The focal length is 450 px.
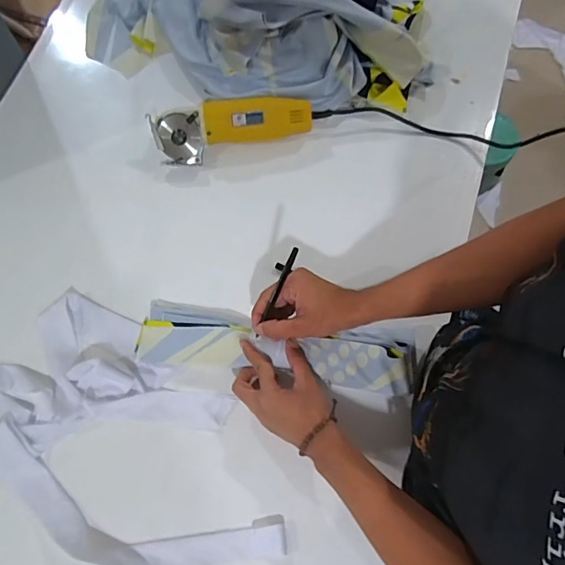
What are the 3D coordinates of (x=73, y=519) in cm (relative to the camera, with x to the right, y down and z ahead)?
(-25.0, 28.3, 51.2)

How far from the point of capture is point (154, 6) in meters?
0.79

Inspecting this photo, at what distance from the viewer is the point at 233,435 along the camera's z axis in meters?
0.56

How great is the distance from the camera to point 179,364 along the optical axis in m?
0.57

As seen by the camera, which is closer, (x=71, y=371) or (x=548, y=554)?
(x=548, y=554)

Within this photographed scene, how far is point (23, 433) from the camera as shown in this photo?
54.1 cm

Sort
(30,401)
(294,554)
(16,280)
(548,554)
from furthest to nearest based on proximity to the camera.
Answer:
(16,280)
(30,401)
(294,554)
(548,554)

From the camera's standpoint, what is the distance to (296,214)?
2.207 ft

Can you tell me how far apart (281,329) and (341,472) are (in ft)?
0.56

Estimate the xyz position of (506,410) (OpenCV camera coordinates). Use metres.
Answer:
(0.164, 0.094, 0.327)

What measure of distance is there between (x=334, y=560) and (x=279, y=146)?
577 millimetres

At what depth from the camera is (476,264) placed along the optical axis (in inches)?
18.42

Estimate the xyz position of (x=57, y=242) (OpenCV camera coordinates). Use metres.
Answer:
(-0.342, -0.060, 0.673)

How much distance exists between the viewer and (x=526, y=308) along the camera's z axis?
0.37 metres

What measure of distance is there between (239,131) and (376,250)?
272mm

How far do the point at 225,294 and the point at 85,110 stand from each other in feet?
1.38

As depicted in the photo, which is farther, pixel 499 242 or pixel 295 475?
pixel 295 475

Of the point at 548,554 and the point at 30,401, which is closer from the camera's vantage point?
the point at 548,554

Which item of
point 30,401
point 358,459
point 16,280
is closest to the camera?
point 358,459

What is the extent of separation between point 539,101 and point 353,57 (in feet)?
4.22

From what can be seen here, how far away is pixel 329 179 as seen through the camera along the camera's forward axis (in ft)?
2.31

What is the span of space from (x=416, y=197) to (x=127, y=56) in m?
0.55

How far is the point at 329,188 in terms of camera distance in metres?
0.70
